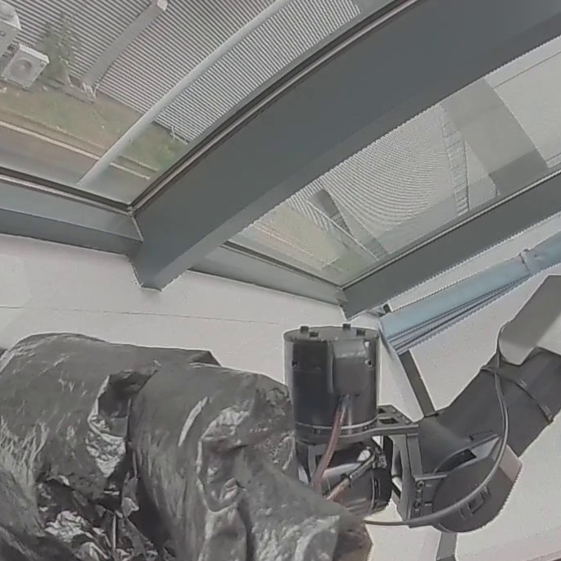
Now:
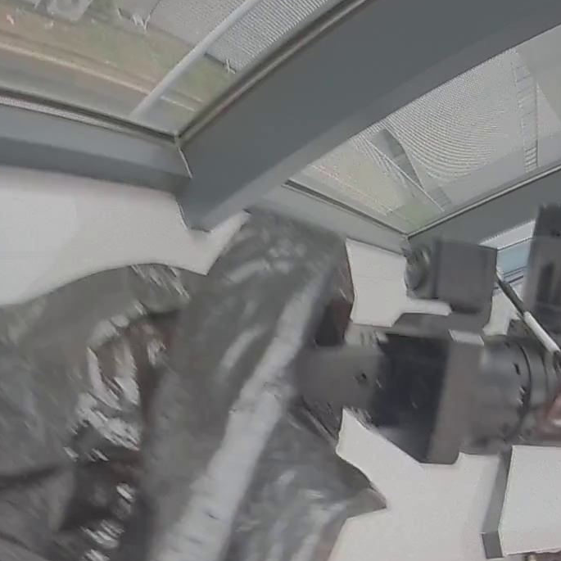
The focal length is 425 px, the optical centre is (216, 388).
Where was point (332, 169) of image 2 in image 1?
[271, 227]
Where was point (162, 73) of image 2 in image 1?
[111, 140]
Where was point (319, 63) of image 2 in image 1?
[251, 140]
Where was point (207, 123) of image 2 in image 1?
[157, 192]
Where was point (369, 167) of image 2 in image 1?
[306, 224]
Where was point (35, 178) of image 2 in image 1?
[9, 241]
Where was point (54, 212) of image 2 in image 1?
[26, 271]
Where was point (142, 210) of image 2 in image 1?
[101, 270]
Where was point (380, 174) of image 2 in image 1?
[317, 230]
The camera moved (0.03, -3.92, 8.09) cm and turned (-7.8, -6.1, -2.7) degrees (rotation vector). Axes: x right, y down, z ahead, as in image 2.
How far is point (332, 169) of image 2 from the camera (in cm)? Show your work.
Same point in image 1: (271, 227)
Lens distortion: too large to triangulate
Estimated depth ≈ 103.5 cm
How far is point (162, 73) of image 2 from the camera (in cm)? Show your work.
Same point in image 1: (111, 140)
Lens distortion: too large to triangulate
Estimated depth ≈ 55.0 cm
